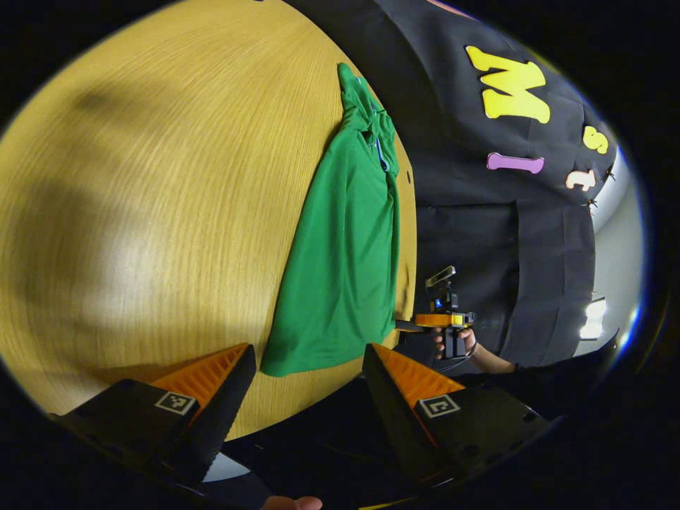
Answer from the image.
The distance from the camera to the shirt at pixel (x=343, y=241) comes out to 223 mm.
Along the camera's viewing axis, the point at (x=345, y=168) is 227 mm out.
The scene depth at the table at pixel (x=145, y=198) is 71 mm.
